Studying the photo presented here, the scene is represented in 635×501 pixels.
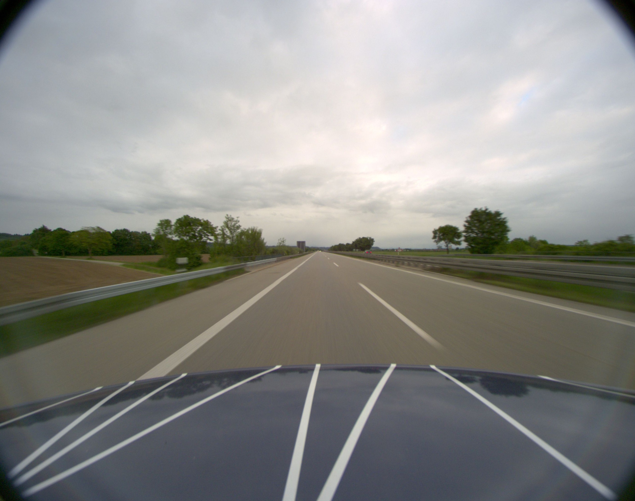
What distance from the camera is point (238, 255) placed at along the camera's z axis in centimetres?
4117

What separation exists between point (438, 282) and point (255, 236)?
114 feet

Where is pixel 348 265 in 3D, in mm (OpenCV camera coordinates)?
(3024, 1230, 22877)

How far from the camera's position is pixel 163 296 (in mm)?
7836

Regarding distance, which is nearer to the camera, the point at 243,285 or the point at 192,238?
the point at 243,285

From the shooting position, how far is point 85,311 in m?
5.53

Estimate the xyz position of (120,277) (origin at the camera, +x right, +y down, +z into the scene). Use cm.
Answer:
(-2681, 331, 3019)

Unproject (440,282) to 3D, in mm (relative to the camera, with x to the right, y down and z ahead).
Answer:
(5704, 1378, 10476)

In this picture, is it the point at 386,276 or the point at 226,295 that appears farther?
the point at 386,276

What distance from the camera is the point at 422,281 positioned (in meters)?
10.7

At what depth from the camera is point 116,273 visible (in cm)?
3392

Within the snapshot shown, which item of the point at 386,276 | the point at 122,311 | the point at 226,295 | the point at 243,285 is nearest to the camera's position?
the point at 122,311

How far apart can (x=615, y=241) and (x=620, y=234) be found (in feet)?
15.6

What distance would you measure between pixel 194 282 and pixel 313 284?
5.61 meters

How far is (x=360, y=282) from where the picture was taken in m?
11.0

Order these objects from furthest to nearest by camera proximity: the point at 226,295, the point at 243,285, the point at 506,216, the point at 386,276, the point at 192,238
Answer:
1. the point at 192,238
2. the point at 506,216
3. the point at 386,276
4. the point at 243,285
5. the point at 226,295

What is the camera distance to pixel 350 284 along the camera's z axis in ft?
34.8

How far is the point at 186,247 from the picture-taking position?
167 ft

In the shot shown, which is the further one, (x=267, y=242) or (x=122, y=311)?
(x=267, y=242)

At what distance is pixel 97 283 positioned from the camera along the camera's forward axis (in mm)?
25761

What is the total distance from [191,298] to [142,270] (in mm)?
39934

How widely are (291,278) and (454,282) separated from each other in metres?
8.58

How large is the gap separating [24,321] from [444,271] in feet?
50.7
